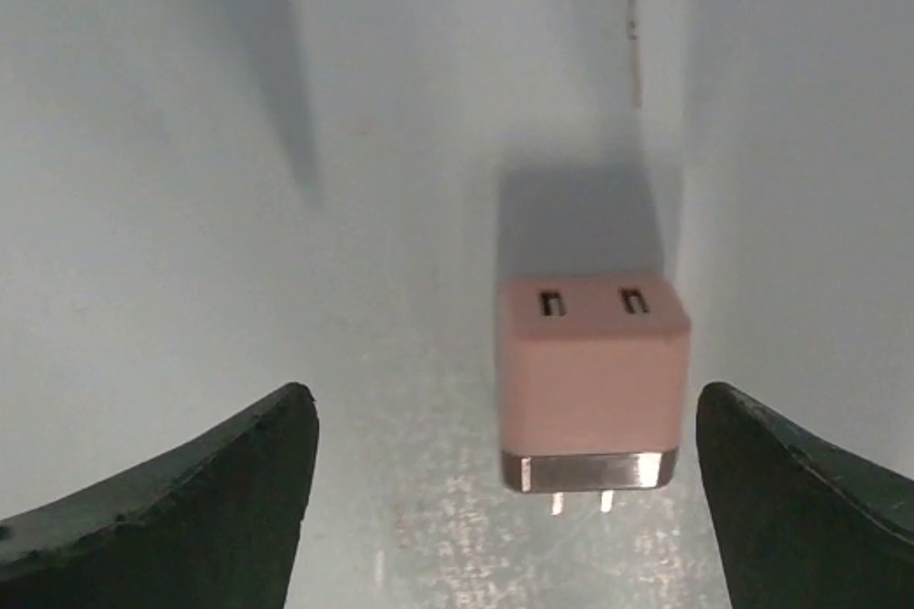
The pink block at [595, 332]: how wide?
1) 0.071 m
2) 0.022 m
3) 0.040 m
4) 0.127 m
3
